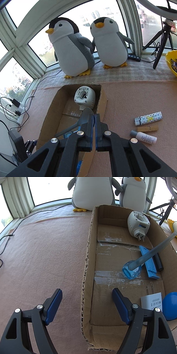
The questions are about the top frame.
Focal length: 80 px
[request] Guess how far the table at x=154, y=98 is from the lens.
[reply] Maybe 189 millimeters.
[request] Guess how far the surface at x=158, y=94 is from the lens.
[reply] Maybe 190 millimeters.
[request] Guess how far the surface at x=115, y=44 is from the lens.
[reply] Maybe 255 millimeters.
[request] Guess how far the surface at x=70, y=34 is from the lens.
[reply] Maybe 276 millimeters.
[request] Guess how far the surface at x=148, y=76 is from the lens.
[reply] Maybe 244 millimeters.
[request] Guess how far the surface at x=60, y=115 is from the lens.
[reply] Maybe 283 millimeters.
